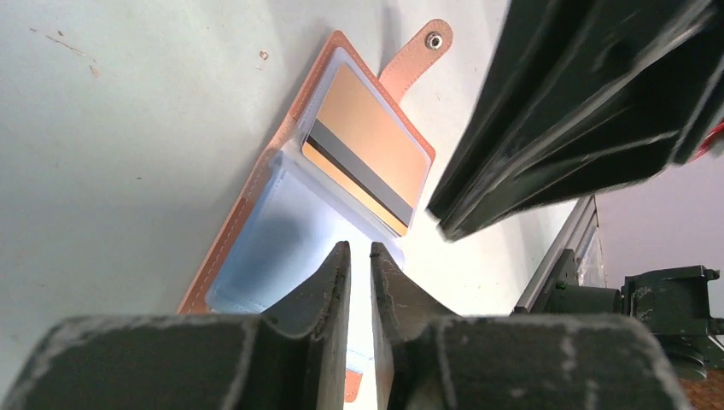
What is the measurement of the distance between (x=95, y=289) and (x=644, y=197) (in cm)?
72.9

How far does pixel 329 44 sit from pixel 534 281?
0.340 m

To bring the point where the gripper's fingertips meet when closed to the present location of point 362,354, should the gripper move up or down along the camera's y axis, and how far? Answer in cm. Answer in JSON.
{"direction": "down", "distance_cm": 5.6}

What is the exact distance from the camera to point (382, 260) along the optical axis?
118 mm

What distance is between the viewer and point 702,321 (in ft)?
0.986

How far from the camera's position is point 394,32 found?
23.1cm

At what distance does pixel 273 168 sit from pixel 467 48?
0.750 ft

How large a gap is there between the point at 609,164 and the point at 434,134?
0.445 ft

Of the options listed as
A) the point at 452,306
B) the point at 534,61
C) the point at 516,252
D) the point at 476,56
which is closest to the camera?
the point at 534,61

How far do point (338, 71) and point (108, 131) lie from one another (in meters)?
0.100

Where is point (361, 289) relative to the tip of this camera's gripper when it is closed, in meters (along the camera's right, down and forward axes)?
(0.000, 0.024, 0.032)

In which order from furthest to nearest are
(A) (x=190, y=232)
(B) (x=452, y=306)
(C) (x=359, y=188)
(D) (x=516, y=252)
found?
(D) (x=516, y=252), (B) (x=452, y=306), (C) (x=359, y=188), (A) (x=190, y=232)

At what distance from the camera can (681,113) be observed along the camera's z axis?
110mm

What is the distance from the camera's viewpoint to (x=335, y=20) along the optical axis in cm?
19.2

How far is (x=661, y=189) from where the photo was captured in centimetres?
57.7

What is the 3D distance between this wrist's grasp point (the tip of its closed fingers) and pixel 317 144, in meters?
0.051

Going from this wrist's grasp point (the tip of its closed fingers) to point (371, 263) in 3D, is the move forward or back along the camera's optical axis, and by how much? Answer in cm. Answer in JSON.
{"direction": "back", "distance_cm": 2.9}

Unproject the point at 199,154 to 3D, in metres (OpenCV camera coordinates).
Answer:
(-0.061, -0.019, 0.136)

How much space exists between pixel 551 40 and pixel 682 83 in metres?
0.039

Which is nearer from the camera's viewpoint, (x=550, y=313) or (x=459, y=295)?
(x=459, y=295)

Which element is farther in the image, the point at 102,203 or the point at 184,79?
the point at 184,79

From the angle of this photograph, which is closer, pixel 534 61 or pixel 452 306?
pixel 534 61

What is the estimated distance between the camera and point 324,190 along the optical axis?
0.166 m

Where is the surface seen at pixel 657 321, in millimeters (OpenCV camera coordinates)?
(261, 103, 322)

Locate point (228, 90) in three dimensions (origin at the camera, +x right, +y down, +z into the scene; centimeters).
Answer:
(-5.4, -4.6, 14.6)

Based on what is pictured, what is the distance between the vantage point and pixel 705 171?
1.760ft

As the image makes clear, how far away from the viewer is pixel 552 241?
45.4 cm
